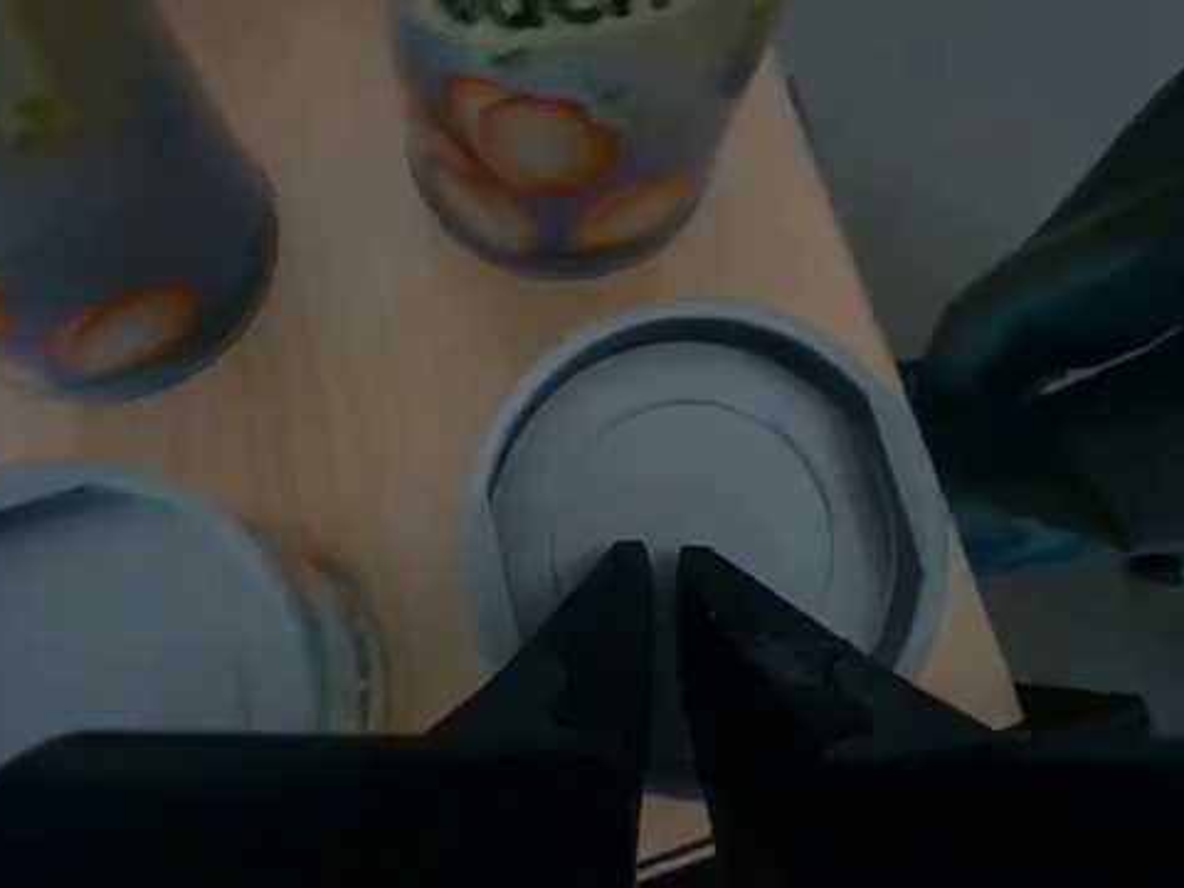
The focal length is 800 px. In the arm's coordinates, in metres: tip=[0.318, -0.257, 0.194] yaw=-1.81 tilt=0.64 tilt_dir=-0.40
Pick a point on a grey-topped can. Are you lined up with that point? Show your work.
Grey-topped can: pixel (709, 482)
Spot straight below the gripper: (625, 620)
Offset right in the picture ≈ 0.008 m
Offset up in the picture ≈ 0.018 m
Picture right, in the arm's axes = (cos(yaw), sin(yaw)) = (cos(-1.81), sin(-1.81)) = (-0.237, -0.972)
Picture up, in the arm's axes = (-sin(yaw), cos(yaw)) = (0.972, -0.237)
Move = offset right * picture right + offset up * picture up = 0.008 * (-0.237, -0.972) + 0.018 * (0.972, -0.237) = (0.016, -0.012) m
Target = tip + move = (0.318, -0.257) + (0.016, -0.012) = (0.334, -0.269) m
Length of the move = sqrt(0.016^2 + (-0.012)^2) = 0.02000 m
Lined up (within 0.02 m)? 0.02000 >= 0.02, so no
